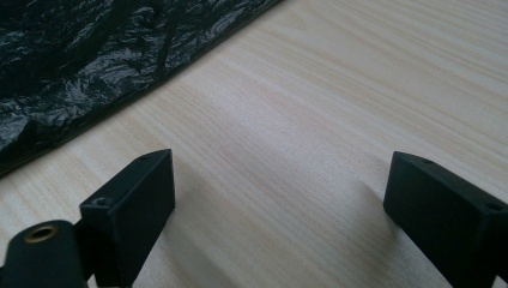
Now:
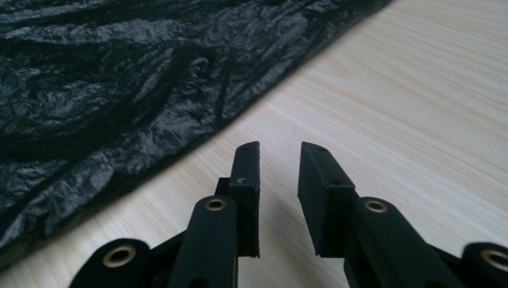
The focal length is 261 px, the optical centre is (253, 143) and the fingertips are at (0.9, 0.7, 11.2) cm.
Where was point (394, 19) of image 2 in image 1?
out of view
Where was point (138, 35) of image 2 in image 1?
out of view
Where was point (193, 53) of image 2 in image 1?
[137, 2]
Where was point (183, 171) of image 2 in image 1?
[119, 124]
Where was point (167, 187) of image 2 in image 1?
[99, 142]
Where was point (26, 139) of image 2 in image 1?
out of view
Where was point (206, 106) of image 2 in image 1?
[147, 55]
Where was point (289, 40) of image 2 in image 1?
out of view
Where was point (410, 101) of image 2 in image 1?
[367, 53]
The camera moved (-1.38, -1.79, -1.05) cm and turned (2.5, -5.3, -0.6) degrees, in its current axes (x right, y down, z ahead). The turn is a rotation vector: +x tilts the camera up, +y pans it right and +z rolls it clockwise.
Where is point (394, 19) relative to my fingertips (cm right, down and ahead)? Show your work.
In image 1: out of view, so can't triangulate
Depth by eye ≈ 18.1 cm
Right of the camera ≈ 9.9 cm
Down from the camera ≈ -8.7 cm
From the fingertips = (right, down, depth) - fingertips = (9.9, -8.7, 18.1) - (0.9, 0.7, 11.2) = (9.0, -9.4, 6.9) cm
If I closed now, would that point be between the fingertips? no
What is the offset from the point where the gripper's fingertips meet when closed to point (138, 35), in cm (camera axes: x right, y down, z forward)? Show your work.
In image 1: out of view, so can't triangulate
Depth by eye ≈ 19.2 cm
Right of the camera = (x - centre x) · depth / focal length = (138 - 253) · 19.2 / 261 = -8.5 cm
Down from the camera = (y - centre y) · depth / focal length = (35 - 143) · 19.2 / 261 = -7.9 cm
From the fingertips = (right, down, depth) - fingertips = (-8.5, -7.9, 19.2) - (0.9, 0.7, 11.2) = (-9.4, -8.6, 8.0) cm
If I closed now, would that point be between the fingertips? no
